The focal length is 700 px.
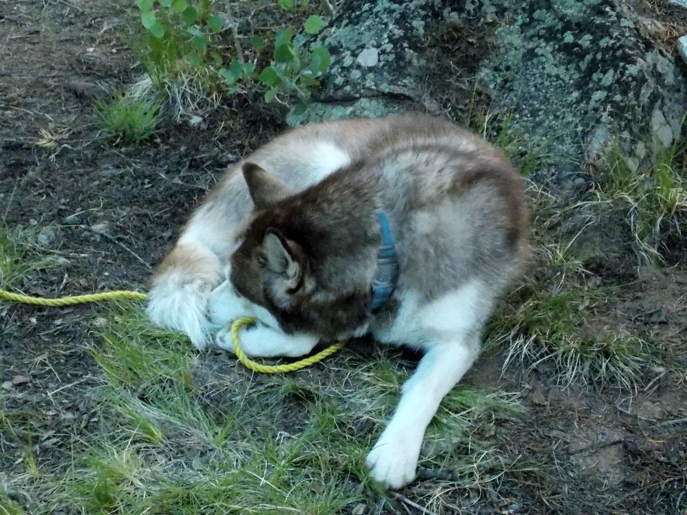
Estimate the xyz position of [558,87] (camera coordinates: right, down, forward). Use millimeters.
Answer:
(1332, -1049, 4320)

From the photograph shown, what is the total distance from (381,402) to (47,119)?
311 centimetres

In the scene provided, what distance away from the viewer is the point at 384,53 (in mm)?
4543

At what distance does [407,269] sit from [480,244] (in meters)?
0.39

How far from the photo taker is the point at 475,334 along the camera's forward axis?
313 cm

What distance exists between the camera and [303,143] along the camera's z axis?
3.85 meters

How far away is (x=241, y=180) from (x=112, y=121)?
136cm

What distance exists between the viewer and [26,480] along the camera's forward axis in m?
2.54

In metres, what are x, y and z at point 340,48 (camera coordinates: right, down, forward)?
(-0.02, -1.40, 4.67)

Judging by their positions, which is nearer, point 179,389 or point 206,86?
point 179,389

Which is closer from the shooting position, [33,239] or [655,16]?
[33,239]

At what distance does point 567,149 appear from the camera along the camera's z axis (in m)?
4.17

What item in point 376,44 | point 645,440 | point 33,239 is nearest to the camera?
point 645,440

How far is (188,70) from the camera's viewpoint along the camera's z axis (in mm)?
4879

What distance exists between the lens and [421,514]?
8.30 ft

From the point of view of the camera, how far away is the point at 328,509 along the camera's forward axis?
2.48 meters

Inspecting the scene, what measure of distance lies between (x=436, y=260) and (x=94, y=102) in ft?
9.73

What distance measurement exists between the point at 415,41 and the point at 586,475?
116 inches

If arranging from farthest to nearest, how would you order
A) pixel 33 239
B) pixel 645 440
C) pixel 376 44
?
pixel 376 44
pixel 33 239
pixel 645 440

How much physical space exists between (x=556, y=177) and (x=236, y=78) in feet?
6.75

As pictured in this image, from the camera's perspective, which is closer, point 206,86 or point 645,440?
point 645,440

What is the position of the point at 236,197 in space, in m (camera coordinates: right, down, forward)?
(-0.56, -0.31, 3.67)

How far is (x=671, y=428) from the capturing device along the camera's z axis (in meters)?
2.85
